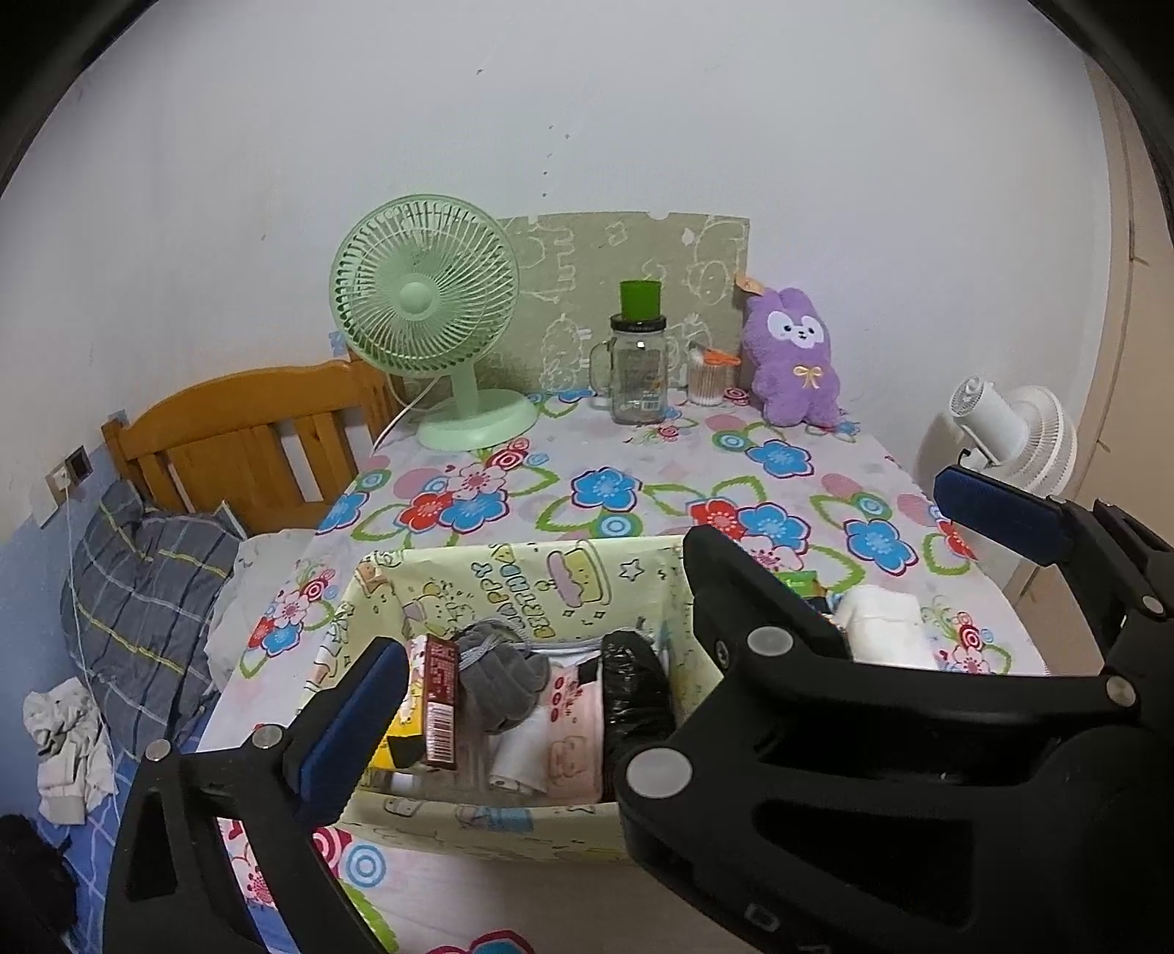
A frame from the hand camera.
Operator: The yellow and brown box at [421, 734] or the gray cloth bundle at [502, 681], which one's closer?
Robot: yellow and brown box
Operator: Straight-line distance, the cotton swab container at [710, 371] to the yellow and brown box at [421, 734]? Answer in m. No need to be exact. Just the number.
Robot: 0.57
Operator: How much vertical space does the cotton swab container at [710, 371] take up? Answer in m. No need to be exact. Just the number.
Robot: 0.08
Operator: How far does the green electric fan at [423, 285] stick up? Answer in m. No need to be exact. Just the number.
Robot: 0.30
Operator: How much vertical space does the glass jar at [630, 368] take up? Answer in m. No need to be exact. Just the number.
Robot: 0.13
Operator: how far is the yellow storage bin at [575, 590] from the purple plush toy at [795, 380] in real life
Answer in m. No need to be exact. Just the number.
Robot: 0.46
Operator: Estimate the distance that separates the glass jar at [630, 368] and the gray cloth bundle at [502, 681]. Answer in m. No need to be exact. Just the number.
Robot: 0.43
